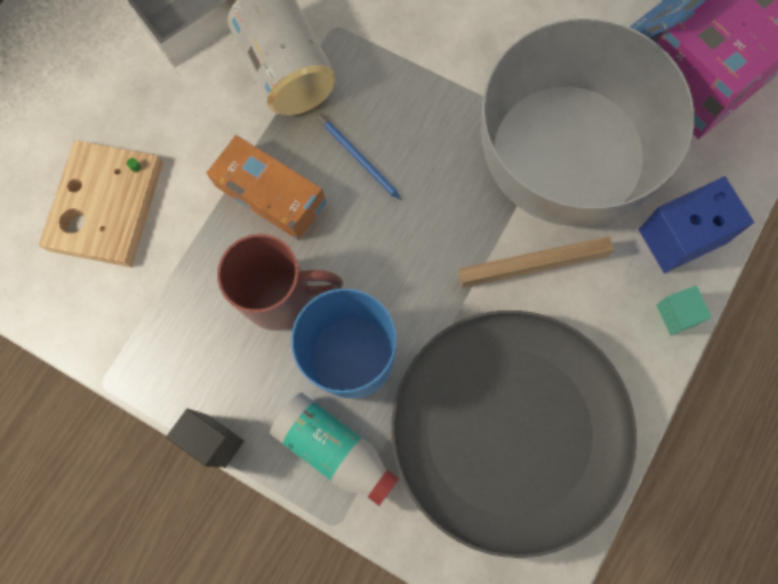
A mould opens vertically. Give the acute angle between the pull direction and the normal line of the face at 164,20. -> 0°
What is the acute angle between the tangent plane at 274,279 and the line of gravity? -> 90°
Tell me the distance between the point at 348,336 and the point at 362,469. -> 13 cm
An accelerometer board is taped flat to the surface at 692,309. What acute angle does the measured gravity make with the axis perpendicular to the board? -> 0°
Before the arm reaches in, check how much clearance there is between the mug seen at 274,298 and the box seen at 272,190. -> 3 cm
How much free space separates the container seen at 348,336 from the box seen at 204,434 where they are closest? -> 8 cm
